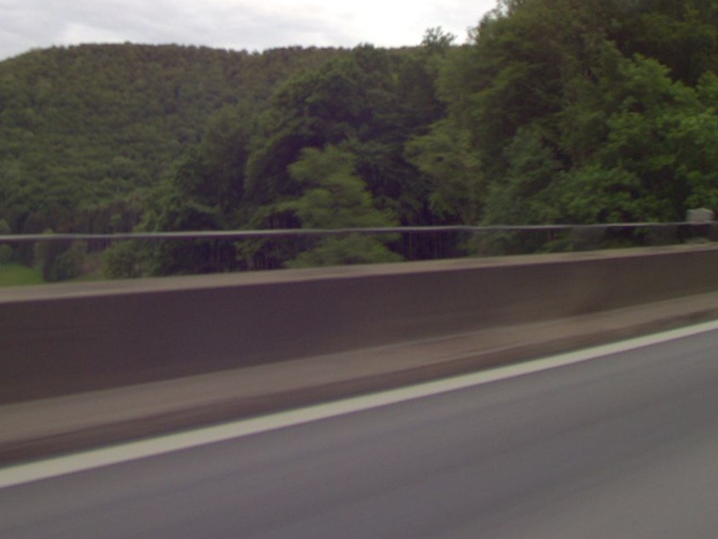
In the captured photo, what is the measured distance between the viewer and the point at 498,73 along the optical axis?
67.1m

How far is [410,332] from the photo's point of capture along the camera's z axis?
29.6 ft

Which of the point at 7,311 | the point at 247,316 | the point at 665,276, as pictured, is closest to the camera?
the point at 7,311

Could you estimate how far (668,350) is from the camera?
1004cm

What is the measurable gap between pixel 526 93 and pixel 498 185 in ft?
35.7

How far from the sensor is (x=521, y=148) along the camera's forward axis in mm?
61803

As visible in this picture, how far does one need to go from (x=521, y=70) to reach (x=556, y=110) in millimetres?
3940

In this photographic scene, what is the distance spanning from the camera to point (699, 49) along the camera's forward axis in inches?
2472

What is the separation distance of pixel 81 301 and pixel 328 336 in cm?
259

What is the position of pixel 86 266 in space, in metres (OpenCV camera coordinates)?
(-2.03, -0.02, 6.35)

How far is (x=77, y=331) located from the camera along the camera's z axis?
616cm

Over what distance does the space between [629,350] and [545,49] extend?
63.1m

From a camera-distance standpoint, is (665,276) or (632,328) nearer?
(632,328)

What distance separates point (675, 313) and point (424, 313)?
4704 millimetres

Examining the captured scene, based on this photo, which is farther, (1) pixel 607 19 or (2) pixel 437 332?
(1) pixel 607 19

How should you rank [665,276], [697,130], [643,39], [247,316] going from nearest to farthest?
[247,316] < [665,276] < [697,130] < [643,39]

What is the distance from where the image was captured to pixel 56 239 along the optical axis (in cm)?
608

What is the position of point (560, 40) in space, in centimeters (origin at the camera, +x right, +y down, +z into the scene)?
(1465, -1636, 6610)

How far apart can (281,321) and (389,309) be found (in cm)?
146

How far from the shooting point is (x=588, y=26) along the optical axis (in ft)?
205

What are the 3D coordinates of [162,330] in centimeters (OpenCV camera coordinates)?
(-153, 45, 670)

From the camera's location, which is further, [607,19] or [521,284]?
[607,19]

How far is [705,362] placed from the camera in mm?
9195
